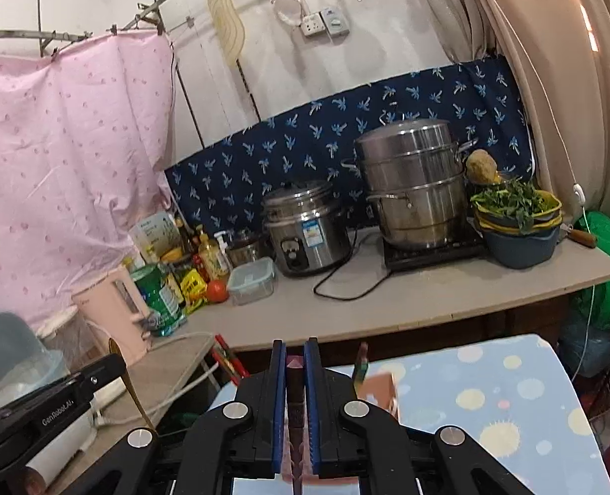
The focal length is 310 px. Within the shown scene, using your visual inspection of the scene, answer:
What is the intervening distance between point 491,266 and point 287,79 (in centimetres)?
97.8

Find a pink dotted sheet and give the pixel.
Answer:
(20, 149)

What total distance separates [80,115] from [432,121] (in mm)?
1127

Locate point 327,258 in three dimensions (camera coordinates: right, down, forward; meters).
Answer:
(0.066, 0.032, 0.921)

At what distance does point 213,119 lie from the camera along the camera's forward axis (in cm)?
120.8

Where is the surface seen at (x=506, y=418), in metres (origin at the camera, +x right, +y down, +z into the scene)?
(0.292, 0.234, 0.320)

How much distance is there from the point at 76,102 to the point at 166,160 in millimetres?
506

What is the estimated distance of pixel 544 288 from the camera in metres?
0.51

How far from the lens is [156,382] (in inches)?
22.87

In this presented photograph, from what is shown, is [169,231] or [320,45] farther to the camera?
[169,231]

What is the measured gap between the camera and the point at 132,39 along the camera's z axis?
911mm

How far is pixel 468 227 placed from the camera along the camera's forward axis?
0.77m

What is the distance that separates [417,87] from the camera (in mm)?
914

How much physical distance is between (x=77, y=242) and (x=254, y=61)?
94.6cm

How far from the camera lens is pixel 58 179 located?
71.3 centimetres

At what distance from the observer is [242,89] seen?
114.1cm

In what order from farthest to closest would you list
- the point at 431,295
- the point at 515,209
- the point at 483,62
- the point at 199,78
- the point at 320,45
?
1. the point at 199,78
2. the point at 320,45
3. the point at 483,62
4. the point at 431,295
5. the point at 515,209

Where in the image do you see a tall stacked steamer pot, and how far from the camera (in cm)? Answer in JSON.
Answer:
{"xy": [413, 184], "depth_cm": 69.2}

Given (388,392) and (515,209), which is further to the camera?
(515,209)
